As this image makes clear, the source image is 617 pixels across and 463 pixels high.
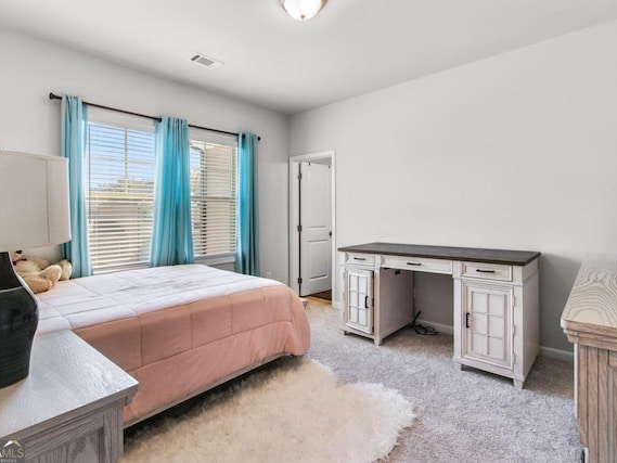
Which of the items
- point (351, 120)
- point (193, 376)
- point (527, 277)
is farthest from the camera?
point (351, 120)

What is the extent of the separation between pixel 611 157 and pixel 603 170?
0.32ft

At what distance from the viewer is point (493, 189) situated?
2938 millimetres

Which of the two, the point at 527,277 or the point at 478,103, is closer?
the point at 527,277

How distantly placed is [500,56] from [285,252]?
10.6 ft

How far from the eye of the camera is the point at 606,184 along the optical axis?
245 centimetres

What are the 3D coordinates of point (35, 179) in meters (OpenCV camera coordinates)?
(-0.70, -0.13, 0.83)

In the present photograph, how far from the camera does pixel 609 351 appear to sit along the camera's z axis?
0.92 metres

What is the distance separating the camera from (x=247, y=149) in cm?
398

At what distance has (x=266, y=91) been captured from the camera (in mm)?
3720

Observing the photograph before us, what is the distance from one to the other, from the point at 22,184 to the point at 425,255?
2505 millimetres

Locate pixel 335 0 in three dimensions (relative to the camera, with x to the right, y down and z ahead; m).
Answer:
(0.17, -1.49, 2.11)

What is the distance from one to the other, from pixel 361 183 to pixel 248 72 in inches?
66.8

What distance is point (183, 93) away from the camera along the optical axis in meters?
3.49

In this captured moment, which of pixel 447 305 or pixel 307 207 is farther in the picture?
pixel 307 207

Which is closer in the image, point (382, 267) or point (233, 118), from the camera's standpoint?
point (382, 267)

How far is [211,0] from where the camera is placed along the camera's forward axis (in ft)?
6.95

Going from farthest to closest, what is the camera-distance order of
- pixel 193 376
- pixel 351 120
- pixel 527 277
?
pixel 351 120, pixel 527 277, pixel 193 376

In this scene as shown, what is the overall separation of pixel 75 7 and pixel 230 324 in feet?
7.81

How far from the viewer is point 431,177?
3.30 m

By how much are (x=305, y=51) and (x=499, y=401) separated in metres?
2.98

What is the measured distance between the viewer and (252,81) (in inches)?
135

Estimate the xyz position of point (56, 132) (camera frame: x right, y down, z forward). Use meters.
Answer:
(-2.12, -0.83, 2.71)
